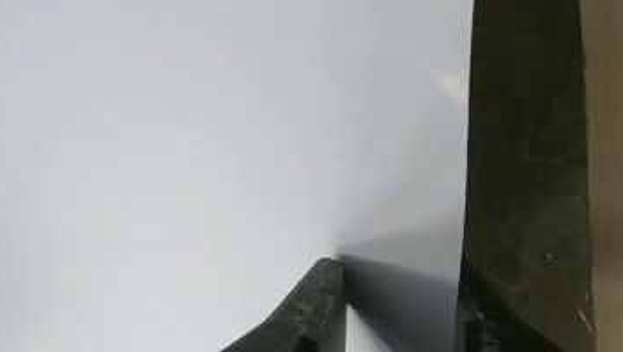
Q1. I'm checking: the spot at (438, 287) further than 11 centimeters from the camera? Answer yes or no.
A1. yes

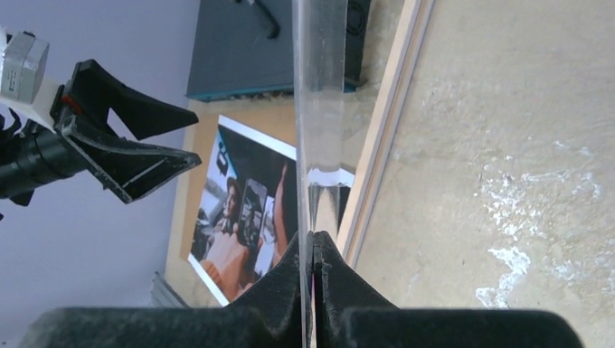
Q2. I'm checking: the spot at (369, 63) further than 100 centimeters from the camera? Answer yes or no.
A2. no

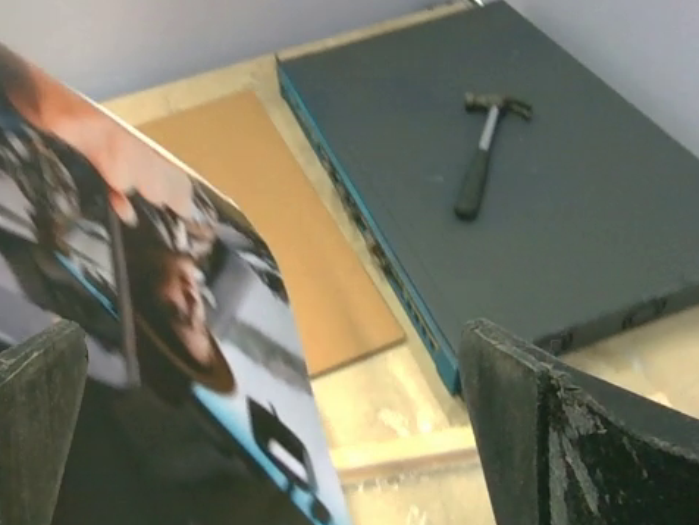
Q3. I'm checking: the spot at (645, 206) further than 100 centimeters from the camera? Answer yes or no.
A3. no

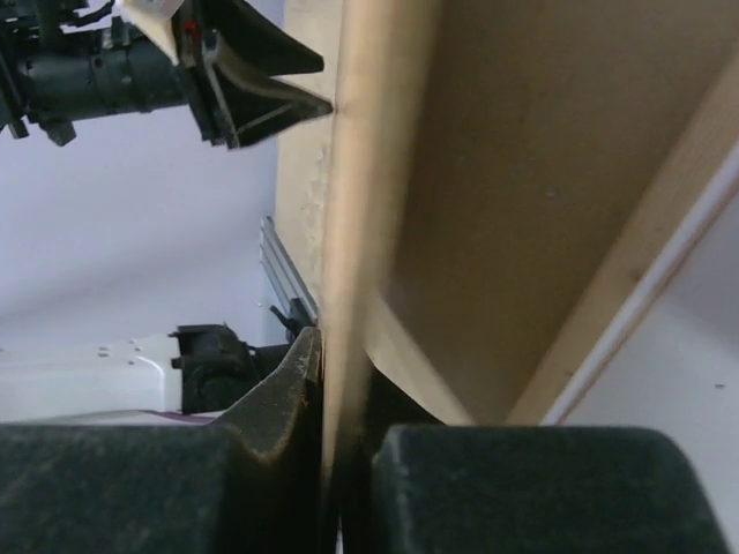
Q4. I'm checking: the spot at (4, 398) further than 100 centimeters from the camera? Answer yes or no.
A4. no

